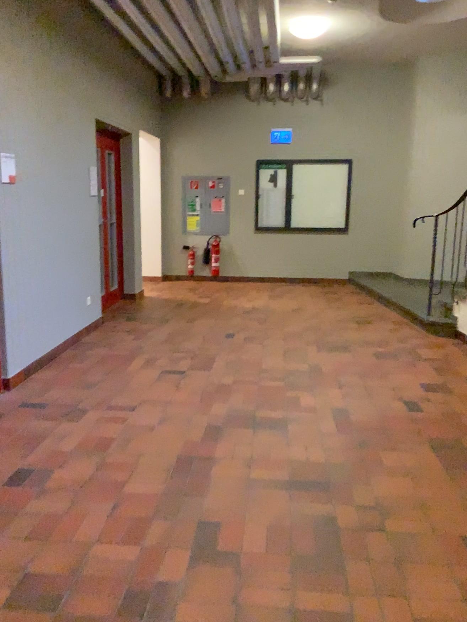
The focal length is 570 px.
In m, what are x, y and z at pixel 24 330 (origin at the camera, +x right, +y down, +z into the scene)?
(-1.63, 0.15, 4.43)

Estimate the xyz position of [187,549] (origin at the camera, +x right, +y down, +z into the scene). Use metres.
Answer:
(-0.19, 0.97, 2.34)

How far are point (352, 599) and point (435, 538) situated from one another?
0.57 metres

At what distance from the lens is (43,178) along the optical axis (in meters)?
4.67

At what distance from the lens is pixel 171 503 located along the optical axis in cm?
268

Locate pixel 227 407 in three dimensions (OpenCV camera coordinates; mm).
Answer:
(-41, 663, 3913)

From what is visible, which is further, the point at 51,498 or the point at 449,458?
the point at 449,458

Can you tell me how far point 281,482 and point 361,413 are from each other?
1.15 meters

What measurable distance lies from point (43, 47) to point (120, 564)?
4.06 metres

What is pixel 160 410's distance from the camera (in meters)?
3.84

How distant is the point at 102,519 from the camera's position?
2.54 meters

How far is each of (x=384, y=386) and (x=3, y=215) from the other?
10.2 ft

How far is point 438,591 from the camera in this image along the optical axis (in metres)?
2.13

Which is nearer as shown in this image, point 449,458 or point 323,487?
point 323,487

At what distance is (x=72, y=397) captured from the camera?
405cm

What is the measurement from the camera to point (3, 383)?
412 centimetres

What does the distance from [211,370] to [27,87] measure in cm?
267

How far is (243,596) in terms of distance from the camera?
208 centimetres

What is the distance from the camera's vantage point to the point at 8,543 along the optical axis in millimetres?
2343

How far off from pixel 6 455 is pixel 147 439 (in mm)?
782
